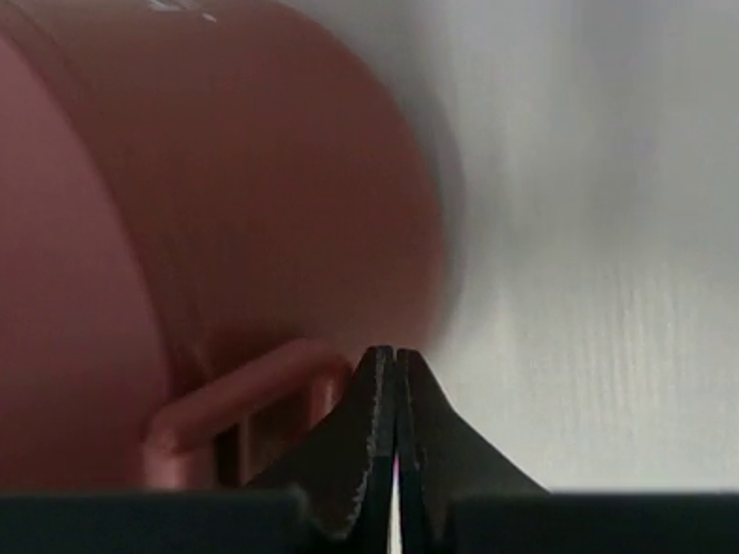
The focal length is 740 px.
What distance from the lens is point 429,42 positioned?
179mm

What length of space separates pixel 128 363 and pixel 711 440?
0.13 metres

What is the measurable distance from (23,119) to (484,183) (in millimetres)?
105

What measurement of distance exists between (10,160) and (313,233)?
0.183ft

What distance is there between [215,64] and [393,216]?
0.05 m

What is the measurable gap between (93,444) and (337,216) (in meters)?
0.07

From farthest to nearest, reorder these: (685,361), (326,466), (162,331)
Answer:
(685,361) > (162,331) > (326,466)

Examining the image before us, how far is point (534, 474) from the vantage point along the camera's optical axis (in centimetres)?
19.8

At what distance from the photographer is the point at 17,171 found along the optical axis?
0.362 ft

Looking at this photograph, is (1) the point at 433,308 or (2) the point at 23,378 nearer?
(2) the point at 23,378

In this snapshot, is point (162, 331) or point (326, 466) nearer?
point (326, 466)

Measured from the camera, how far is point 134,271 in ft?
0.38

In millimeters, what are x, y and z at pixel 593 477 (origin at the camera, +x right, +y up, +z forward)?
(57, -52, 187)

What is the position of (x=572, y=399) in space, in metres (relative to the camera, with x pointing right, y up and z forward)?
(0.051, -0.031, 0.184)

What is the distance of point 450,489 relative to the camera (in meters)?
0.08

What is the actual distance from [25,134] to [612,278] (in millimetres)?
123

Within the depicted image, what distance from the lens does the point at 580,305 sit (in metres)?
0.17

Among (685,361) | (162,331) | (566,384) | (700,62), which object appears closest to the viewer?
(162,331)

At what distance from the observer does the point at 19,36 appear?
123 mm

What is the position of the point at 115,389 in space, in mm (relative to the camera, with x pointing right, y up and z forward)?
(-37, -17, 110)

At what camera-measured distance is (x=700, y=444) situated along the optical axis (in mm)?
166

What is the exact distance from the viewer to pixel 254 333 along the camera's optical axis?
0.13 m

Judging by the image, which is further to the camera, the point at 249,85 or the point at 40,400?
the point at 249,85
